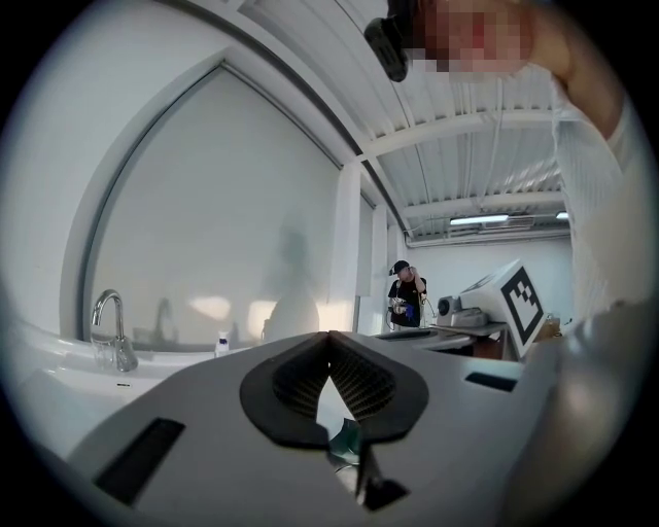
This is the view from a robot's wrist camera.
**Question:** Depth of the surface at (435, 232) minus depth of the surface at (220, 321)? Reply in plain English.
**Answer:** The extra depth of the surface at (435, 232) over the surface at (220, 321) is 2493 mm.

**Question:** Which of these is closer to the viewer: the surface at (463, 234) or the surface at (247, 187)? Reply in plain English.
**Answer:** In the comparison between the surface at (463, 234) and the surface at (247, 187), the closer to the camera is the surface at (247, 187).

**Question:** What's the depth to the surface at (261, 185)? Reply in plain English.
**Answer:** The z-distance from the camera to the surface at (261, 185) is 803 mm.

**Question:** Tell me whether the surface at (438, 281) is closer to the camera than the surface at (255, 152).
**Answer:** No.

